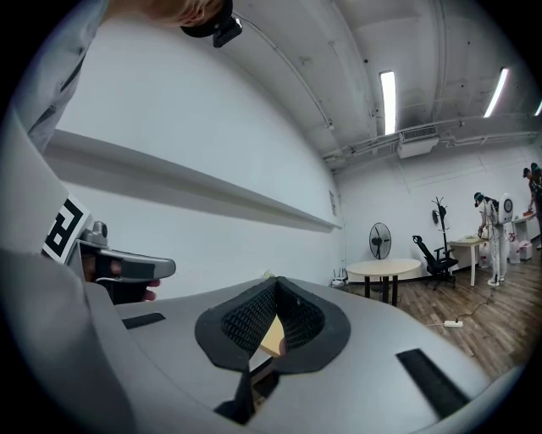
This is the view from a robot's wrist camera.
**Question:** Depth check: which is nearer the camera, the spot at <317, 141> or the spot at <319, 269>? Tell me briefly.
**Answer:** The spot at <319, 269>, I think.

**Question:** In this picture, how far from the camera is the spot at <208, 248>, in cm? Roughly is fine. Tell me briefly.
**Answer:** I'd say 68 cm.

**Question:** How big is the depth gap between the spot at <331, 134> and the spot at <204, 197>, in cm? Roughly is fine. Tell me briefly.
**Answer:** The gap is 136 cm.

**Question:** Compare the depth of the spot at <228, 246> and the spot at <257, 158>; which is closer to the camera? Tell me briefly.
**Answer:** The spot at <228, 246>.

